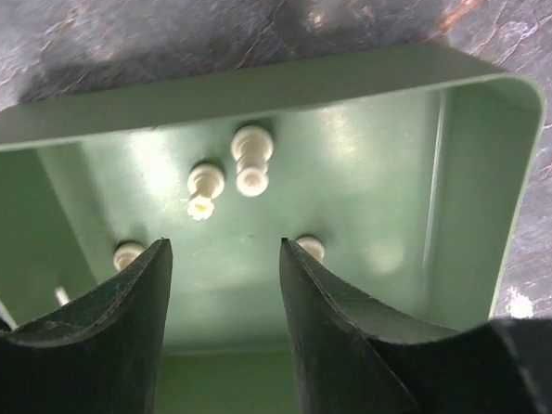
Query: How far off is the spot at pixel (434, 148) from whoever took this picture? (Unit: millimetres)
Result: 192 millimetres.
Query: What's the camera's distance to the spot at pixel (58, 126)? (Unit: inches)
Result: 5 inches, roughly.
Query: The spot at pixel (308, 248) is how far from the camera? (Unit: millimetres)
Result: Around 214 millimetres.
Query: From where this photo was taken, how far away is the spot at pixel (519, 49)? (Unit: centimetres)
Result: Roughly 17 centimetres from the viewpoint.
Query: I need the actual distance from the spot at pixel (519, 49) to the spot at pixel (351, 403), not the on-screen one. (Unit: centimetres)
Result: My estimate is 17 centimetres.
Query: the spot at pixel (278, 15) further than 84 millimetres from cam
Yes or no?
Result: yes
